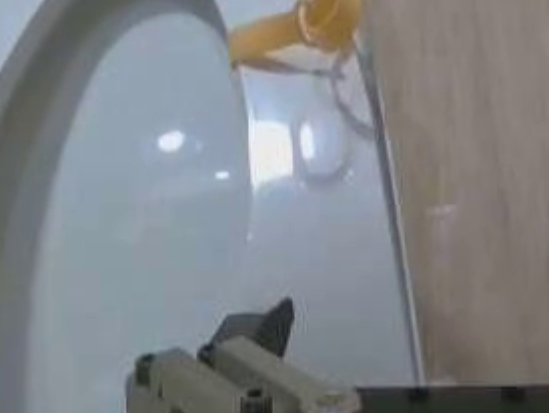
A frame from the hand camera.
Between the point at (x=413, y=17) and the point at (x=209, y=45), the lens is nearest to the point at (x=209, y=45).
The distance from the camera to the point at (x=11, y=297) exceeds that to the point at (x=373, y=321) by fifteen centimetres.
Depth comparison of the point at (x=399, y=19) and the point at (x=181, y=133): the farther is the point at (x=399, y=19).
